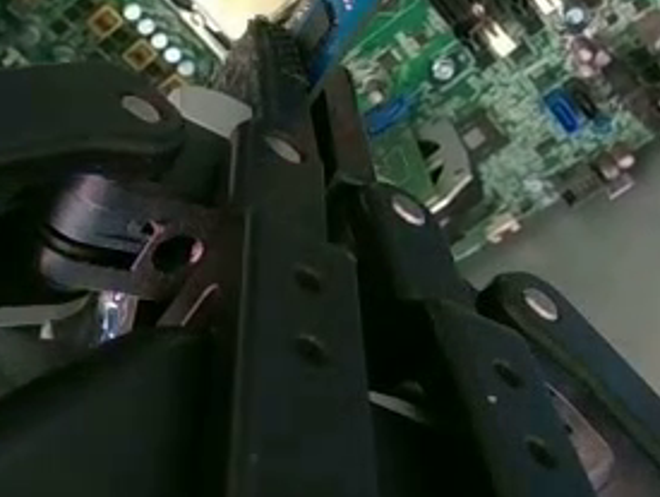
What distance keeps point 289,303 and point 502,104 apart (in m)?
0.298

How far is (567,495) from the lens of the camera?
0.294 feet

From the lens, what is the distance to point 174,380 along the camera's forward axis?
86mm

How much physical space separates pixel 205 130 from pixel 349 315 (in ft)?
0.144

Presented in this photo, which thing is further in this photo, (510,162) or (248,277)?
(510,162)

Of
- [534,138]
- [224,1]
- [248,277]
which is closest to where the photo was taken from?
[248,277]

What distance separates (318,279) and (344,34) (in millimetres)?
68

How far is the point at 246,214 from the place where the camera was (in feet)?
0.346

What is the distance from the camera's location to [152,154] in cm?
11.4

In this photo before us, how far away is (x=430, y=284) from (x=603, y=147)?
0.292 meters

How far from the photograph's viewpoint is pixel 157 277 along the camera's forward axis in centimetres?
11.5

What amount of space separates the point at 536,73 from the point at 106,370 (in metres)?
0.313

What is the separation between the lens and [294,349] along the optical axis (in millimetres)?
89

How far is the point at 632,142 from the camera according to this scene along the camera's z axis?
39.1 cm

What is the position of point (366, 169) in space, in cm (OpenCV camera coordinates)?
(0.5, -1.2, 14.4)

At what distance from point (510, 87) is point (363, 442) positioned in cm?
30.8

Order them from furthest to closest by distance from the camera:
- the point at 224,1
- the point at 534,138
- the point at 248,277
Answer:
the point at 534,138, the point at 224,1, the point at 248,277

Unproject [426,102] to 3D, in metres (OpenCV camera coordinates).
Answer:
(0.037, -0.057, 0.372)

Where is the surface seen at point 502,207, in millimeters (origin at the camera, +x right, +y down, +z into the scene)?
(70, -18, 403)

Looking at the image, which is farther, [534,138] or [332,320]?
[534,138]

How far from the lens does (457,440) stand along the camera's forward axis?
9.4cm

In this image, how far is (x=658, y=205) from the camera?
0.373m
